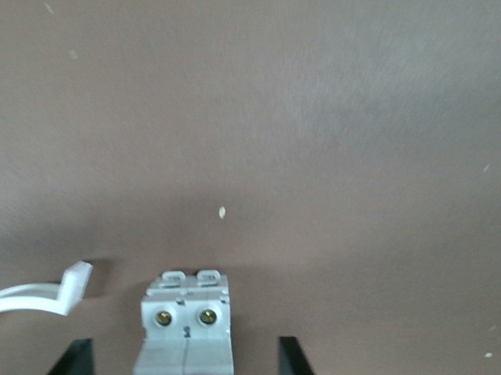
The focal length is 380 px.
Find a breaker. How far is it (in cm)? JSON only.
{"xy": [183, 373], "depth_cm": 13.6}
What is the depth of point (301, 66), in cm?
17.5
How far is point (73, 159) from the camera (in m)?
0.182
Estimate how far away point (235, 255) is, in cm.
18.7
